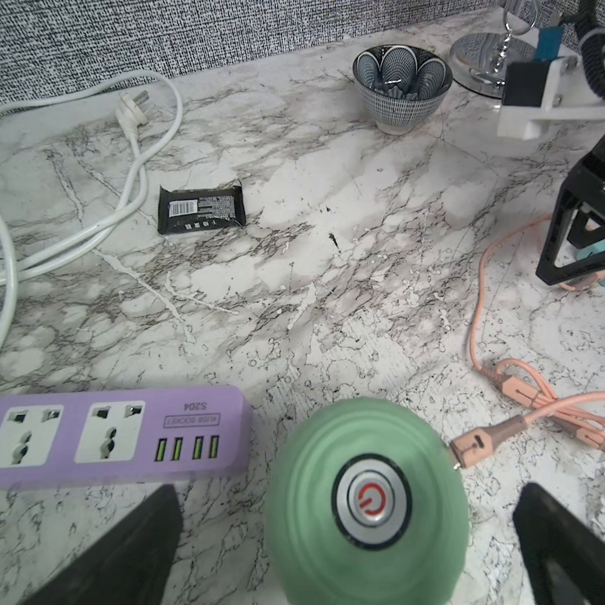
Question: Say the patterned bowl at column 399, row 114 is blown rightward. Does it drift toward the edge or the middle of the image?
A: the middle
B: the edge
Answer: B: the edge

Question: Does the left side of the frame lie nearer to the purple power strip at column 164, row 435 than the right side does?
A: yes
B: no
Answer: A: yes

